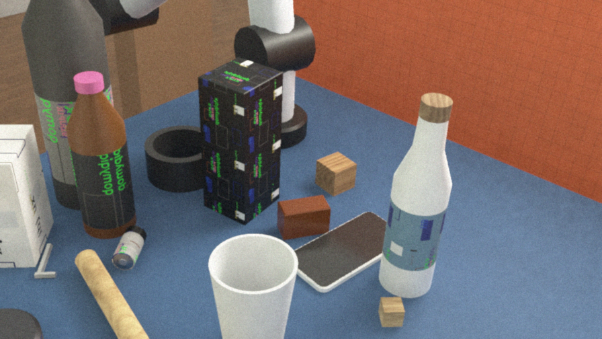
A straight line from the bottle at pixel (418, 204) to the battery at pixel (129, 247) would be 32.7 cm long.
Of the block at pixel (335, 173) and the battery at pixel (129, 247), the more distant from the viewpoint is the block.
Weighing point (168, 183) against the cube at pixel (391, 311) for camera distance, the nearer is the cube at pixel (391, 311).
